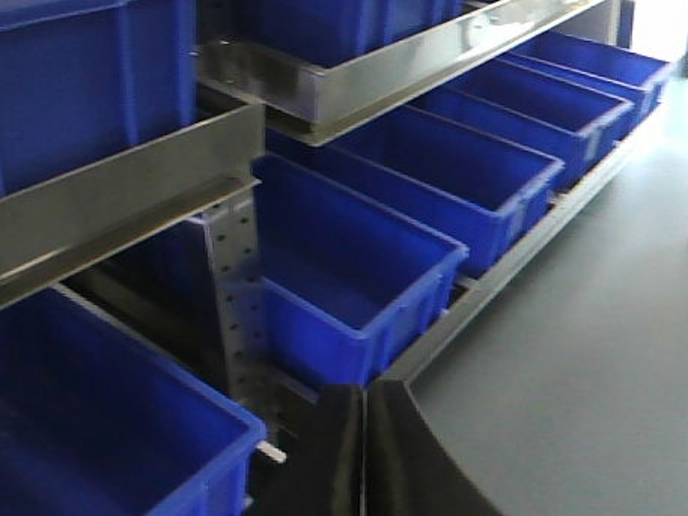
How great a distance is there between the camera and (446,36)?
113.8 cm

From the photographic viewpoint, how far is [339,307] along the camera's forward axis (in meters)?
1.43

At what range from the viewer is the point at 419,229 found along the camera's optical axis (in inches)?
53.99

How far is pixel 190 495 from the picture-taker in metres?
0.86

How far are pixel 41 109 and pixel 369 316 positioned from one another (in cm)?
87.2

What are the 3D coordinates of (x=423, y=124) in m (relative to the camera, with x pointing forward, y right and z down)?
(1.843, 0.198, -0.334)

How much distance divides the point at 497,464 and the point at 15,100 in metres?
1.09

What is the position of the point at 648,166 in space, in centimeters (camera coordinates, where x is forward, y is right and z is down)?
(252.1, 103.3, -31.3)

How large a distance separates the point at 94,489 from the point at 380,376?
472mm

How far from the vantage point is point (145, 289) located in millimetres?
1174

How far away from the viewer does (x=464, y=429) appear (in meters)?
1.48

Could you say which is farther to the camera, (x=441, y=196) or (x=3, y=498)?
(x=441, y=196)

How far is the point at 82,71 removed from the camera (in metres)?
0.63

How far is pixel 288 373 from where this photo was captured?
1.25 meters

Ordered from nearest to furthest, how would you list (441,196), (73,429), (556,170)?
(73,429) → (441,196) → (556,170)

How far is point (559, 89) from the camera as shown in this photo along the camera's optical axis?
2.09 metres

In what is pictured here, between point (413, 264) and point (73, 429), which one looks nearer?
point (73, 429)

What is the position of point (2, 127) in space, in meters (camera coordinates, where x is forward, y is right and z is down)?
(0.587, -0.265, -0.102)

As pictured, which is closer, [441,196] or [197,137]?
[197,137]

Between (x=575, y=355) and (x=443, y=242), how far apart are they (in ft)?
1.72

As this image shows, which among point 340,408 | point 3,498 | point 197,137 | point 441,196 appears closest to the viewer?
point 340,408

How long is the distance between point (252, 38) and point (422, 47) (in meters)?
0.25

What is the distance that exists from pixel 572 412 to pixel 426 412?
0.29 m
